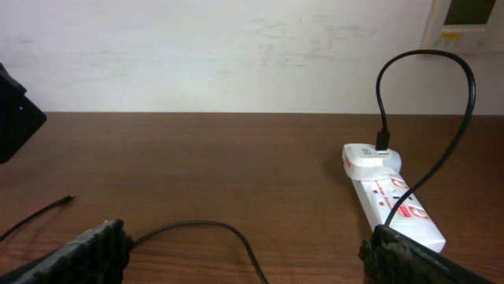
How far past the fingertips, in the pointing direction, is the white adapter @ x=372, y=166?
[A] 129mm
[B] 223mm
[C] 43mm
[D] 74mm
B
Can you confirm the white adapter @ x=372, y=166 lies to the right of the end effector?
[A] Yes
[B] No
A
